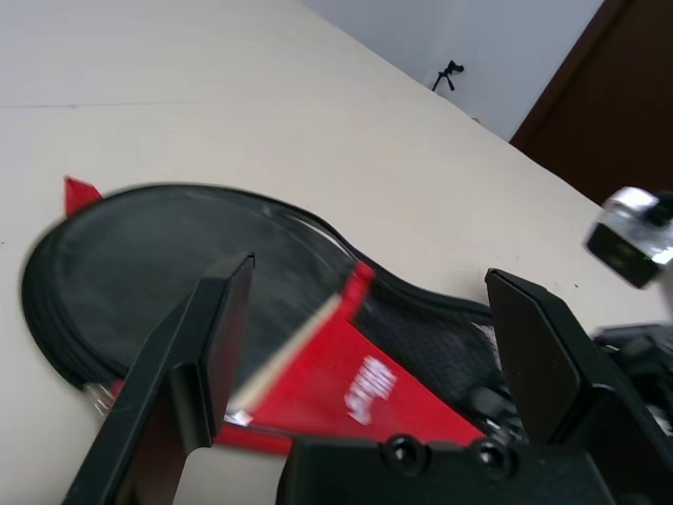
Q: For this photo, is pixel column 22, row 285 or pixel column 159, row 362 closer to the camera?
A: pixel column 159, row 362
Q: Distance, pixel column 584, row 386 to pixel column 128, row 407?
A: around 3.2 inches
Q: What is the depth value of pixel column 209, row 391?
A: around 3.2 inches
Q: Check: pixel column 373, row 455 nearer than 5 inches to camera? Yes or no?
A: yes
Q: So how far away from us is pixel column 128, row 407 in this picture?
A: around 2.7 inches
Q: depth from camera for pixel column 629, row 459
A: around 2.9 inches
